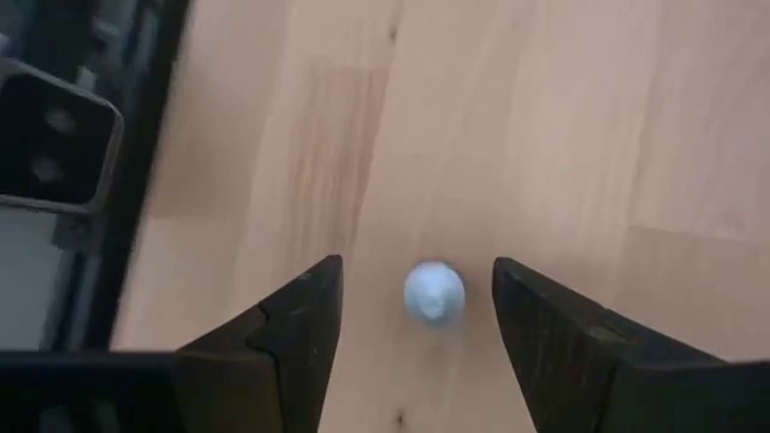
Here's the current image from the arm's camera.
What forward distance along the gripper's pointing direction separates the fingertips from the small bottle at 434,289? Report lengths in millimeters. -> 18mm
